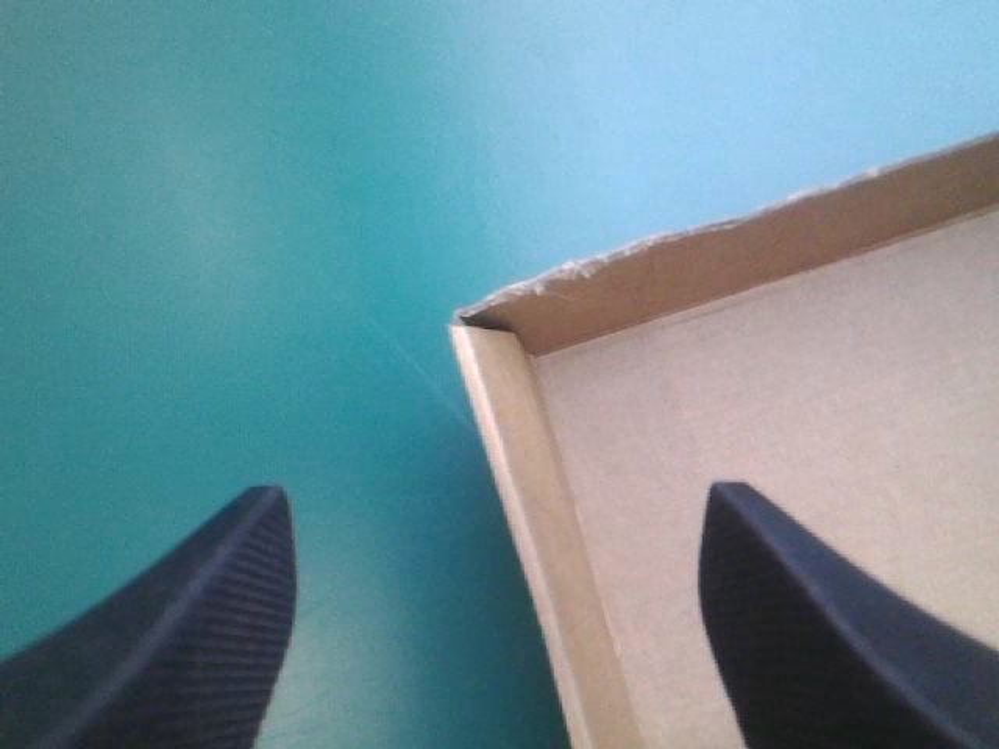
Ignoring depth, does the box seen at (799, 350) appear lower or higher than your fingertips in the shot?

The box seen at (799, 350) is higher in the shot.

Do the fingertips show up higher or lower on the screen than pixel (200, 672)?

In the shot, the fingertips appear higher than pixel (200, 672).

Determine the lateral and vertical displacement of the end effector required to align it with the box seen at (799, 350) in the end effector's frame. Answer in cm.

You'd move 11.2 centimetres right and 3.4 centimetres down.

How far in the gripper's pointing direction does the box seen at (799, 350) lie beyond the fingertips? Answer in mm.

Around 163 millimetres forward.

